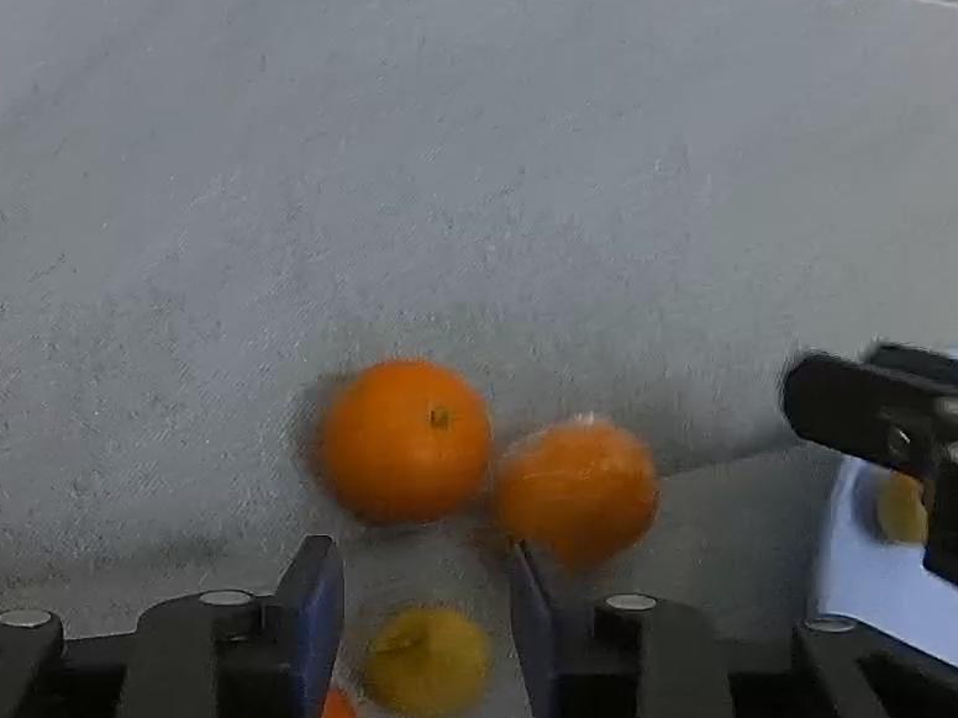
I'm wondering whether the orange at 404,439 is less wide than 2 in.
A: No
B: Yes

B

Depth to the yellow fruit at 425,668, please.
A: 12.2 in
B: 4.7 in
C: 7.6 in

C

